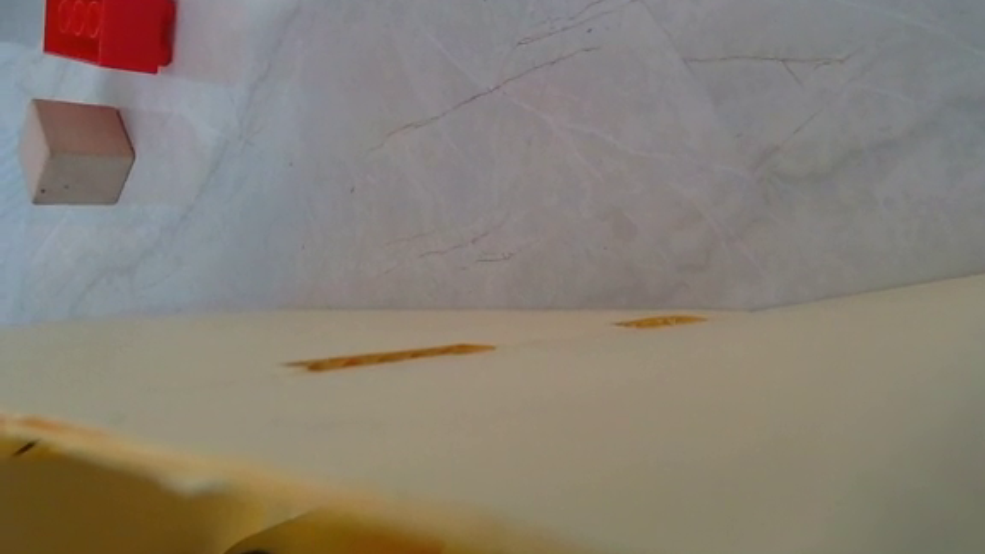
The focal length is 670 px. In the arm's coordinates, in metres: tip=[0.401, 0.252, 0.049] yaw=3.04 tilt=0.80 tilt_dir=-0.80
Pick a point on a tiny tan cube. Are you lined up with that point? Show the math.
Tiny tan cube: pixel (74, 149)
Where the gripper would land if it went straight down: (675, 420)
Gap right in the picture ~ -0.238 m
Gap up in the picture ~ 0.070 m
Picture right, in the arm's axes = (cos(yaw), sin(yaw)) = (cos(3.04), sin(3.04)) = (-0.995, 0.101)
Picture up, in the arm's axes = (-sin(yaw), cos(yaw)) = (-0.101, -0.995)
Move = gap right * picture right + gap up * picture up = -0.238 * (-0.995, 0.101) + 0.070 * (-0.101, -0.995) = (0.230, -0.094) m
Goal = tip + move = (0.401, 0.252) + (0.230, -0.094) = (0.631, 0.158) m
Distance to move = sqrt(0.230**2 + (-0.094)**2) = 0.248 m
Lined up (within 0.02 m)? 0.248 >= 0.02, so no
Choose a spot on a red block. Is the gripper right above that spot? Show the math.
Red block: pixel (112, 21)
Where the gripper would land if it went straight down: (675, 420)
Gap right in the picture ~ -0.197 m
Gap up in the picture ~ 0.110 m
Picture right, in the arm's axes = (cos(yaw), sin(yaw)) = (cos(3.04), sin(3.04)) = (-0.995, 0.101)
Picture up, in the arm's axes = (-sin(yaw), cos(yaw)) = (-0.101, -0.995)
Move = gap right * picture right + gap up * picture up = -0.197 * (-0.995, 0.101) + 0.110 * (-0.101, -0.995) = (0.185, -0.129) m
Goal = tip + move = (0.401, 0.252) + (0.185, -0.129) = (0.586, 0.123) m
Distance to move = sqrt(0.185**2 + (-0.129)**2) = 0.226 m
Lined up (within 0.02 m)? 0.226 >= 0.02, so no
